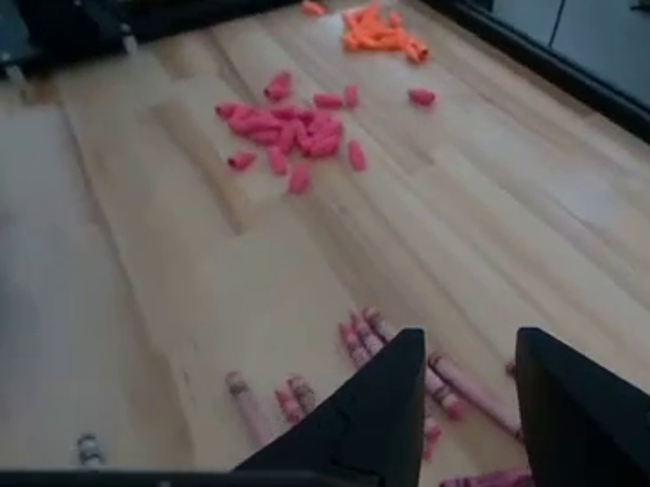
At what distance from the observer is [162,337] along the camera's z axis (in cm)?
35.3

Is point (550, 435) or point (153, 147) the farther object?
point (153, 147)

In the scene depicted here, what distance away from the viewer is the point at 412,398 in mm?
76

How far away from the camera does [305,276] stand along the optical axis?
1.220 ft

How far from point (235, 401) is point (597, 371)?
25.8cm

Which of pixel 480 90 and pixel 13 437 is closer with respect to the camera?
pixel 13 437

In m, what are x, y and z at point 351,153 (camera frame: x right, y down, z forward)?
(0.022, -0.070, 0.453)

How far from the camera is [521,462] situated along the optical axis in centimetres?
26.6

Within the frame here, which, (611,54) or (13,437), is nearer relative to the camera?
(13,437)

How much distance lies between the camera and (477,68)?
536 millimetres

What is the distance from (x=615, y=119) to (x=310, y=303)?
30.0 cm

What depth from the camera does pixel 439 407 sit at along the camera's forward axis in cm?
29.3

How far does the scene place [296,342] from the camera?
0.336m

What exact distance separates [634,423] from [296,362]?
273 mm

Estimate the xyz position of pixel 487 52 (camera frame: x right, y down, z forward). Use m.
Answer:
(0.161, -0.188, 0.557)

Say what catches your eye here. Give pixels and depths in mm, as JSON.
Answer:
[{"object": "loose dark purple crayons", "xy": [489, 484], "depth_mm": 257}]

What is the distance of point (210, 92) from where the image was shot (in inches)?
21.71

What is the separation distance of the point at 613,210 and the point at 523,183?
0.066 m
